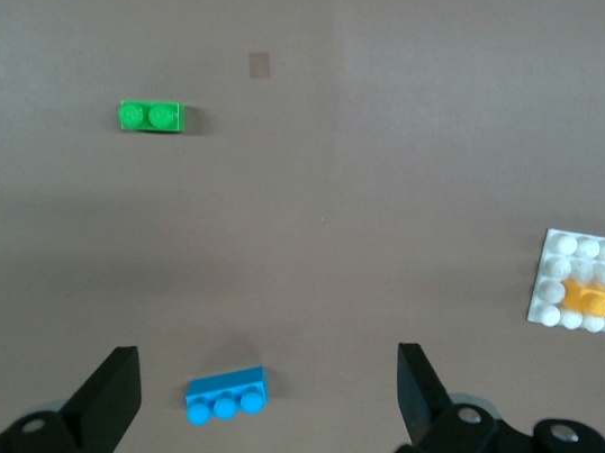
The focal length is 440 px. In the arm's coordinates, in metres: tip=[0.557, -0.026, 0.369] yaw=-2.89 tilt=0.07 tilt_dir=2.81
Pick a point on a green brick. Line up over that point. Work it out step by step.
Green brick: pixel (161, 116)
Going straight down, the gripper lands at: (270, 199)
Gap right in the image ≈ -0.116 m
Gap up in the image ≈ 0.102 m
Image right, in the arm's axes = (cos(yaw), sin(yaw)) = (cos(-2.89), sin(-2.89)) = (-0.969, -0.249)
Image up, in the arm's axes = (-sin(yaw), cos(yaw)) = (0.249, -0.969)
Move = gap right × image right + gap up × image up = -0.116 × (-0.969, -0.249) + 0.102 × (0.249, -0.969) = (0.138, -0.070) m
New position = tip + move = (0.557, -0.026) + (0.138, -0.070) = (0.695, -0.096) m
Length of the move = √(0.138² + (-0.070)²) = 0.155 m
Lined up already (within 0.02 m)? 0.155 ≥ 0.02, so no
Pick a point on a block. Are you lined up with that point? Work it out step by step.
Block: pixel (220, 396)
Going straight down, the gripper lands at: (270, 199)
Gap right in the image ≈ -0.066 m
Gap up in the image ≈ -0.232 m
Image right, in the arm's axes = (cos(yaw), sin(yaw)) = (cos(-2.89), sin(-2.89)) = (-0.969, -0.249)
Image up, in the arm's axes = (-sin(yaw), cos(yaw)) = (0.249, -0.969)
Move = gap right × image right + gap up × image up = -0.066 × (-0.969, -0.249) + (-0.232) × (0.249, -0.969) = (0.006, 0.241) m
New position = tip + move = (0.557, -0.026) + (0.006, 0.241) = (0.563, 0.215) m
Length of the move = √(0.006² + 0.241²) = 0.241 m
Lined up (within 0.02 m)? 0.241 ≥ 0.02, so no
